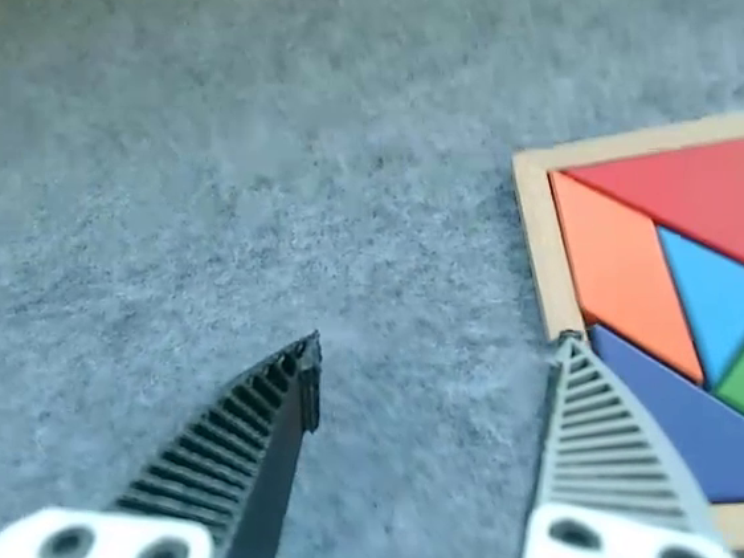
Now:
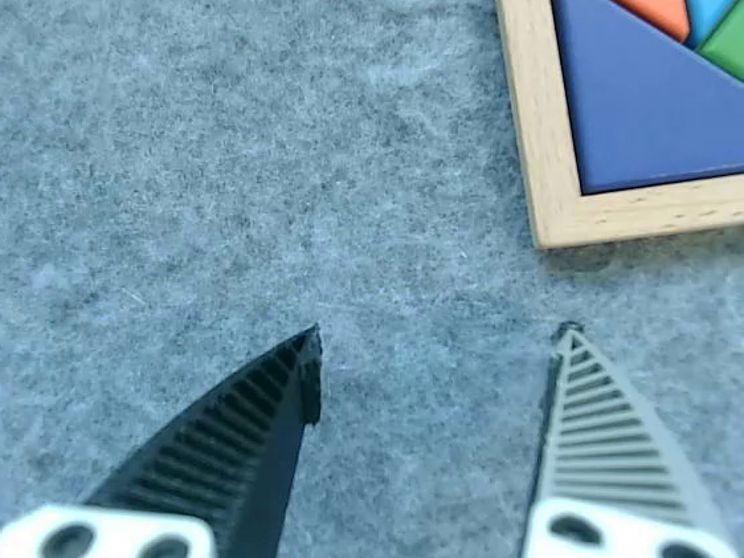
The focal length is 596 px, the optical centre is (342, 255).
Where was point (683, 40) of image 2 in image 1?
[700, 383]
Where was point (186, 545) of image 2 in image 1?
on the gripper
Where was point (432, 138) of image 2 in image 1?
[501, 442]
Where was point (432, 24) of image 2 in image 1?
[498, 351]
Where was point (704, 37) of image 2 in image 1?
[717, 382]
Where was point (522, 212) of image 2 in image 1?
hidden
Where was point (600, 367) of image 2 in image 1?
on the gripper
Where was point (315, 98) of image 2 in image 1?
[406, 401]
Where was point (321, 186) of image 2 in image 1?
[408, 475]
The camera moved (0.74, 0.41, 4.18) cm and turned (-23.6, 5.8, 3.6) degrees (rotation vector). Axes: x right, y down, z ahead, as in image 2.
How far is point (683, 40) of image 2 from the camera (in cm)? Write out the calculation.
Match in image 1: (700, 383)
Lens distortion: small
Corrected for the turn = (700, 383) rotated by (23.6, -5.8, -3.6) degrees = (623, 114)
Parallax in y = 114 - 40 = 74 px
Pixels from centre = 114 - 255 = -141 px
Depth = (focal length * move down - pixels from centre * move ahead) / parallax = (596 * 0.41 - (-141) * 4.18) / 74 = (244.36 - (-589.38)) / 74 = 833.74 / 74 = 11.3 cm
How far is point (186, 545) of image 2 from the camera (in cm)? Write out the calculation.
Match in image 1: it moves with the camera, so can't triangulate
Depth ~ 7.1 cm
